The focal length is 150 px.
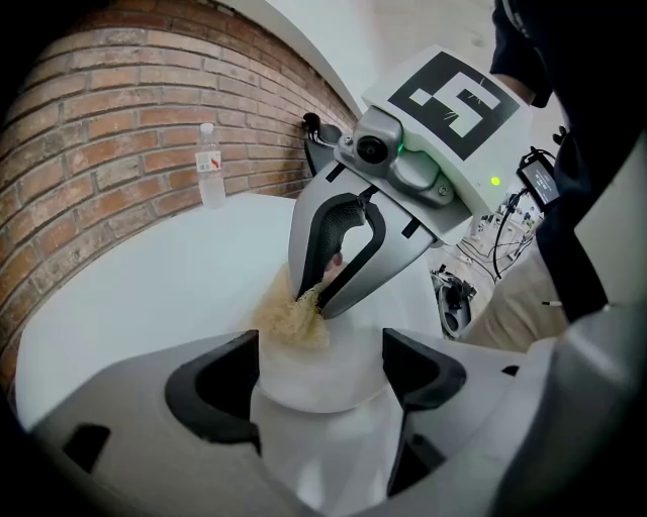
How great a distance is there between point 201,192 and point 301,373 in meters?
0.46

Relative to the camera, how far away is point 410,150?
0.09m

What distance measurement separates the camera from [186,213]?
1.093 ft

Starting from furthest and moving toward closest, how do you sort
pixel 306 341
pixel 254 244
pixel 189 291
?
pixel 254 244 → pixel 189 291 → pixel 306 341

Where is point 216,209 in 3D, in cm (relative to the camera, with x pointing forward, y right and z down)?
(36.1, -29.1, -13.1)

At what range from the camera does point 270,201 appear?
0.44 m

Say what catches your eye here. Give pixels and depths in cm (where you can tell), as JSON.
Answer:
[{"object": "clear bottle", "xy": [208, 168]}, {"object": "small white plate", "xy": [318, 383], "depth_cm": 8.7}]

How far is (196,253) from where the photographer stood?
198 mm

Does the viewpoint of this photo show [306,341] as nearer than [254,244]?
Yes

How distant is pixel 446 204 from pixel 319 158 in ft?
2.49

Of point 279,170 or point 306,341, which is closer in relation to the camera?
point 306,341

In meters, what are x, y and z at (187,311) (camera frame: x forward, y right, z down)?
(0.120, -0.137, 0.055)

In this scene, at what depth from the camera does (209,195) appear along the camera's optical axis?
0.34 m

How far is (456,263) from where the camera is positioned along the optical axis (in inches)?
61.58

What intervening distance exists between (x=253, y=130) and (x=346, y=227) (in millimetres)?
615

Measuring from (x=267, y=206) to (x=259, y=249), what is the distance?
22.0cm

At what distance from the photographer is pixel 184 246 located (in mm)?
209

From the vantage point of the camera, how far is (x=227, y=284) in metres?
0.16
